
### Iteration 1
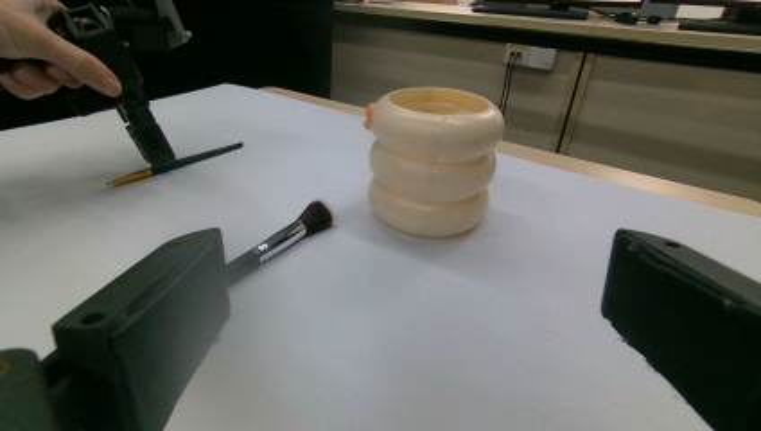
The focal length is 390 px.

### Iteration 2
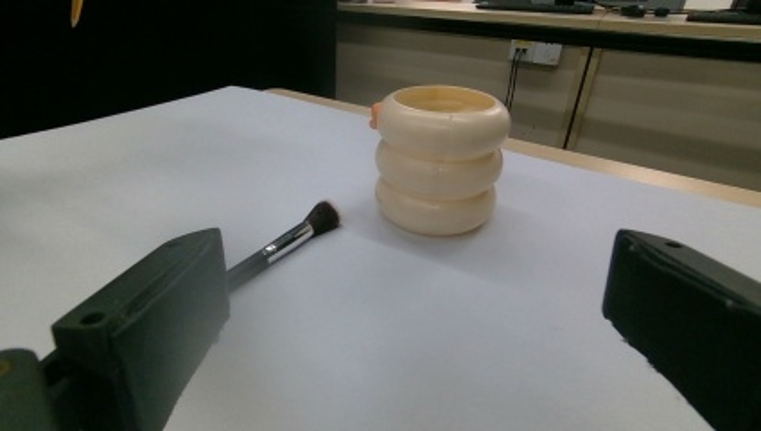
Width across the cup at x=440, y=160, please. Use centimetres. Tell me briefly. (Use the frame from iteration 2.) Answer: To grasp the cup at x=440, y=160, the gripper must open about 9.5 cm.
